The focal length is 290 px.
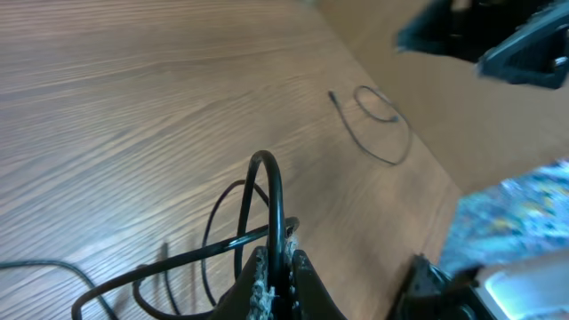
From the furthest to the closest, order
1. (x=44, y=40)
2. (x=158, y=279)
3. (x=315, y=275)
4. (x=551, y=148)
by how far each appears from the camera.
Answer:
1. (x=551, y=148)
2. (x=44, y=40)
3. (x=158, y=279)
4. (x=315, y=275)

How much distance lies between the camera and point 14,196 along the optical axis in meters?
0.306

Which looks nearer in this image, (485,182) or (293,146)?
(293,146)

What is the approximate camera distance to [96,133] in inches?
15.12

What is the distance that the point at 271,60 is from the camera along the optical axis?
684 mm

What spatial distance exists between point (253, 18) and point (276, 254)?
75.8 cm

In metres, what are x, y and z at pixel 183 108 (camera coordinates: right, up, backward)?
(-0.170, 0.086, -0.481)

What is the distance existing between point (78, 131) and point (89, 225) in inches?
5.05

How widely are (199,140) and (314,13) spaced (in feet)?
2.268

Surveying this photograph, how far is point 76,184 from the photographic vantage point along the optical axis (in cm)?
34.2

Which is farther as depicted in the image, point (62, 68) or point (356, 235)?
point (356, 235)

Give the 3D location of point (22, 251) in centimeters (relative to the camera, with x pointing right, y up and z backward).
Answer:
(-26.5, -9.2, -28.9)

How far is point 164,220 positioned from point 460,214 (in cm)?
93.1

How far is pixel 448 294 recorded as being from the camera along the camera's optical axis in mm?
403

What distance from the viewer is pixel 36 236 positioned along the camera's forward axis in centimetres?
30.0

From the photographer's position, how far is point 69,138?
1.190ft

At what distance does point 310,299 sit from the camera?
0.062m
